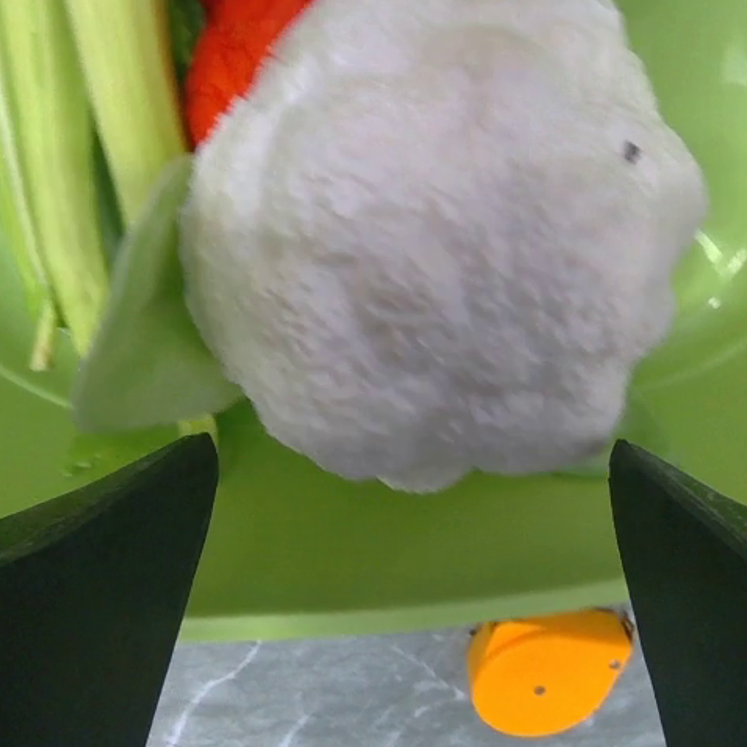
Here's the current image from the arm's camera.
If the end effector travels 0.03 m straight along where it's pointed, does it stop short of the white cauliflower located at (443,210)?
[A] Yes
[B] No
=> [B]
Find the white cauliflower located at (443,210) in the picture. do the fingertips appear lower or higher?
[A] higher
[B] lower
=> [B]
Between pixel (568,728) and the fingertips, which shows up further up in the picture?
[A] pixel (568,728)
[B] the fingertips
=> [B]
